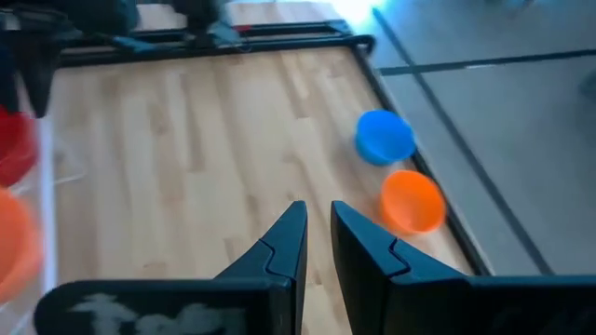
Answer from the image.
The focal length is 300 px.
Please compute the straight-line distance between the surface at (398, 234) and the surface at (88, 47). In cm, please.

~70.6cm

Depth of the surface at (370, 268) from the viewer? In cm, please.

~7.2cm

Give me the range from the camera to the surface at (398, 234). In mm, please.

~549mm

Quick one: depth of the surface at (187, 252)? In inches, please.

~18.3in

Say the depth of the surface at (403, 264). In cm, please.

~6.5cm

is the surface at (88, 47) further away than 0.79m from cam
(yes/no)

no

